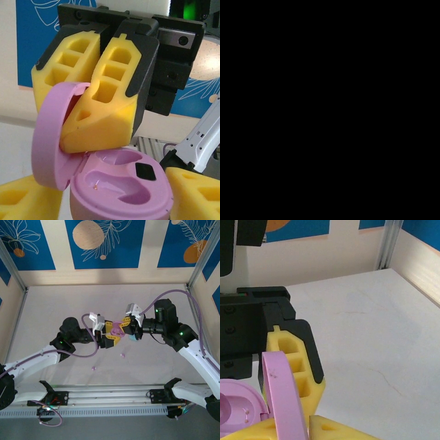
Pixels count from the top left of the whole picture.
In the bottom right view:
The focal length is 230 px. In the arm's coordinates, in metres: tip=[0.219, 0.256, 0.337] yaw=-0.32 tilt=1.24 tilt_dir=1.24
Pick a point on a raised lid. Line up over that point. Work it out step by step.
Raised lid: pixel (284, 402)
Where the gripper would land: (301, 425)
Offset right in the image ≈ -0.006 m
Offset up in the image ≈ -0.007 m, ignoring height (the point only appears above the landing spot because of the viewpoint)
Image right, in the arm's axes = (cos(yaw), sin(yaw)) = (cos(-0.32), sin(-0.32)) = (0.949, -0.315)
Image up, in the arm's axes = (-sin(yaw), cos(yaw)) = (0.315, 0.949)
Move = offset right × image right + offset up × image up = -0.006 × (0.949, -0.315) + (-0.007) × (0.315, 0.949) = (-0.008, -0.005) m
Target = tip + move = (0.219, 0.256) + (-0.008, -0.005) = (0.211, 0.251) m
Length of the move = √((-0.008)² + (-0.005)²) = 0.009 m
Lined up before the move (within 0.02 m)? 0.009 < 0.02, so yes
